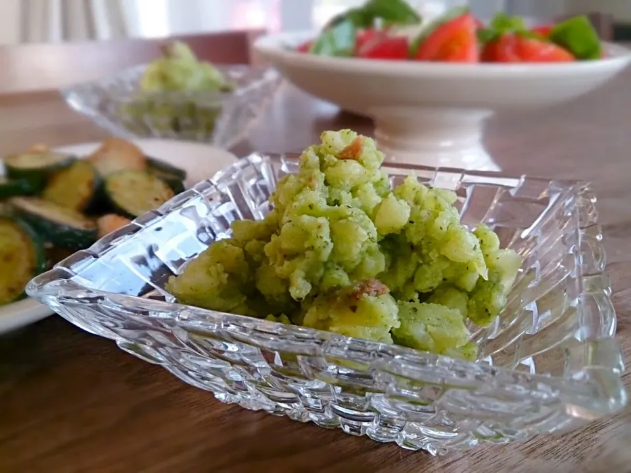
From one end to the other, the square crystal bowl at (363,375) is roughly 187 mm.
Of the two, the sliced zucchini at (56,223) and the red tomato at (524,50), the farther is the red tomato.
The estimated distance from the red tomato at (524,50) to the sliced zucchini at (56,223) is 278 mm.
